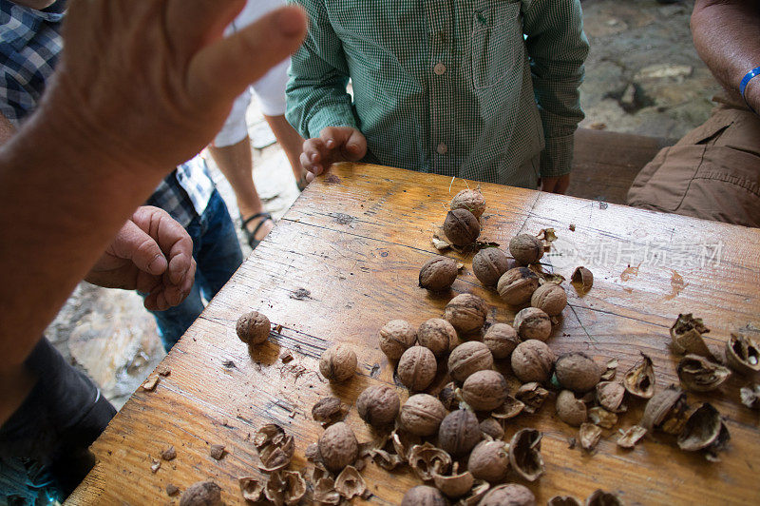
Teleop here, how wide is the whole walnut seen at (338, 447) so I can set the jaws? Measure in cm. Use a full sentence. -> The breadth of the whole walnut seen at (338, 447) is about 3.0 centimeters.
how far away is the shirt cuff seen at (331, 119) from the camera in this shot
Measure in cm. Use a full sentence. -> The shirt cuff seen at (331, 119) sits 69.1 centimeters from the camera.
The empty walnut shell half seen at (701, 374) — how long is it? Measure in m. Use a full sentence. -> Tip to tip, the empty walnut shell half seen at (701, 374) measures about 0.038 meters.
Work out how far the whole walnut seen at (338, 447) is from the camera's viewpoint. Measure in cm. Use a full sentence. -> The distance from the camera to the whole walnut seen at (338, 447) is 40.7 centimeters.
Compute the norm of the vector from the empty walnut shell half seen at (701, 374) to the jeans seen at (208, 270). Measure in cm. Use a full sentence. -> The distance from the empty walnut shell half seen at (701, 374) to the jeans seen at (208, 270) is 65.6 centimeters.
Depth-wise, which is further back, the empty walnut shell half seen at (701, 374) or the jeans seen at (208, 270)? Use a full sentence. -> Of the empty walnut shell half seen at (701, 374) and the jeans seen at (208, 270), the more remote from the camera is the jeans.
